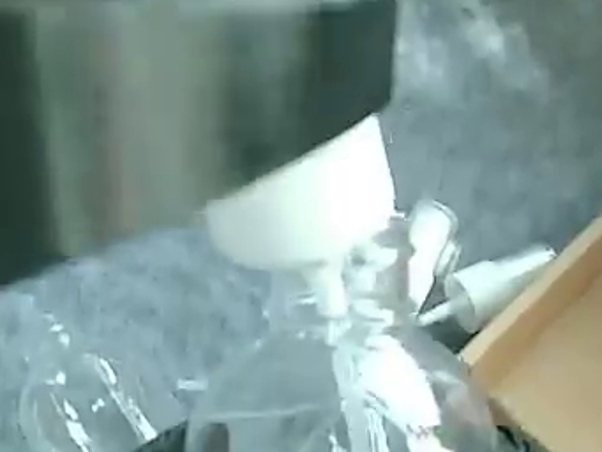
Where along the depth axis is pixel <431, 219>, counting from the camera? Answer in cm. 28.4 cm
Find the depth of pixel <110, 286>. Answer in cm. 29.6 cm
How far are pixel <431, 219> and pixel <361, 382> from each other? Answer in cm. 18.8 cm
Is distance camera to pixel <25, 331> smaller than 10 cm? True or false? false
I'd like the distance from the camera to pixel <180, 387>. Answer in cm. 27.0 cm
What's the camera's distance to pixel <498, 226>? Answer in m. 0.325 m
